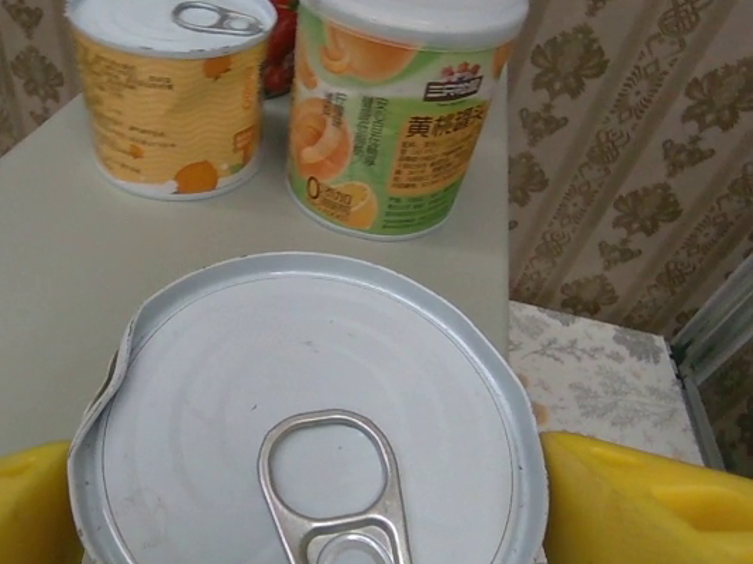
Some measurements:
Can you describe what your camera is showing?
A can with a dented rim is seen close up from above between my yellow gripper fingers, with two fruit-labelled cans standing on a grey-green surface behind it and patterned wallpaper in the background.
In which direction and by how much should the end effector translate sideways to align with the peach can at (401, 100)?
Close to 0.03m to the right.
fingers -> the orange can at (172, 86): lateral, vertical, depth?
Move the gripper 0.04m to the left, 0.04m up and 0.12m forward.
How far ahead along the tool axis is the peach can at (401, 100) from the TCP?
Estimated 0.11m.
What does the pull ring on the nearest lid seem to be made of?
Shiny metal
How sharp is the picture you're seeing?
Slightly soft and grainy
